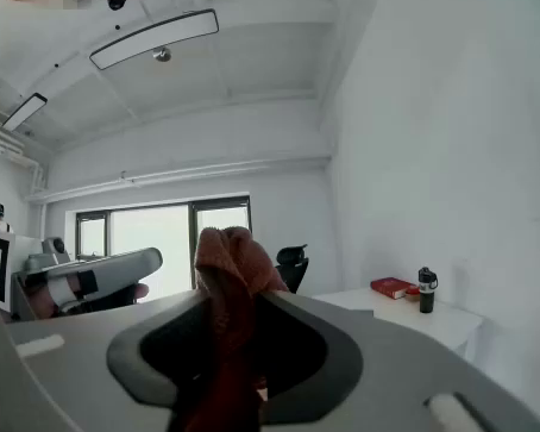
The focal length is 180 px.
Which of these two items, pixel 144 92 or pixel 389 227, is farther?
pixel 144 92

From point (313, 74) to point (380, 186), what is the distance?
1.94 m

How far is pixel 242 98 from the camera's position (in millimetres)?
2321

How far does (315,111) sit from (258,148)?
3.372ft

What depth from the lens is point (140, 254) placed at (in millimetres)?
185

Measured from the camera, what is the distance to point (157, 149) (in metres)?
2.18

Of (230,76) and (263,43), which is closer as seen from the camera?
(263,43)

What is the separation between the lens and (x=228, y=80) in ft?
6.75

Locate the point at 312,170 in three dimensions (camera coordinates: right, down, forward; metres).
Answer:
(0.589, -0.615, 2.438)

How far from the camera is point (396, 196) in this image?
45.34 inches

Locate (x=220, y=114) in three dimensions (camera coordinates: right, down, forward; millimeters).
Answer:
(-674, -1458, 2285)

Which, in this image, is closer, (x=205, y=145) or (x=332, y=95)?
(x=332, y=95)

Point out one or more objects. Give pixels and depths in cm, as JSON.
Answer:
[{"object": "cloth", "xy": [227, 298], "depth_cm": 9.3}]

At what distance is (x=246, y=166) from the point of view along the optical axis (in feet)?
6.84

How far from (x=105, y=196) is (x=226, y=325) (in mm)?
3644

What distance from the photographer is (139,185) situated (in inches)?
85.80

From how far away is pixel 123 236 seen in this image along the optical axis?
2.56 m

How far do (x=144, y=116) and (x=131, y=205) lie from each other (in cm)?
152.1
